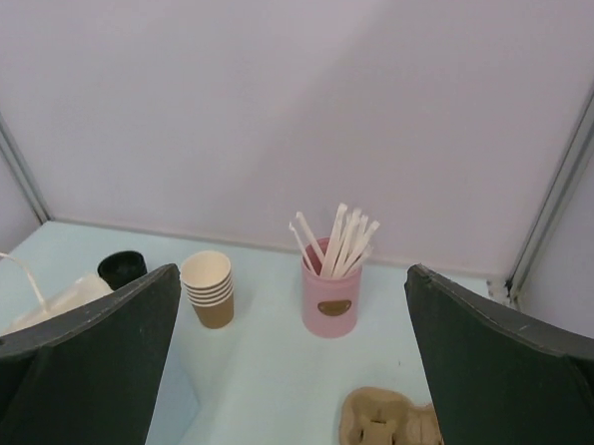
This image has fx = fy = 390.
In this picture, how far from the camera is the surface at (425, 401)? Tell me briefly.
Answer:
61.2 centimeters or so.
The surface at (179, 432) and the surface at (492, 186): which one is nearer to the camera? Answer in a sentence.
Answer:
I'd say the surface at (179, 432).
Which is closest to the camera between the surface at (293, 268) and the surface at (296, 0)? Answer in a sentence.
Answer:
That's the surface at (296, 0).
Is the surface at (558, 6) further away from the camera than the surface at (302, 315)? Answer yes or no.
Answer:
no
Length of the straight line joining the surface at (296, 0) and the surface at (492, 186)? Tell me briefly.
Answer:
roughly 47.5 centimeters
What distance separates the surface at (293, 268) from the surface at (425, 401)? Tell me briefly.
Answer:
~37.6 centimeters
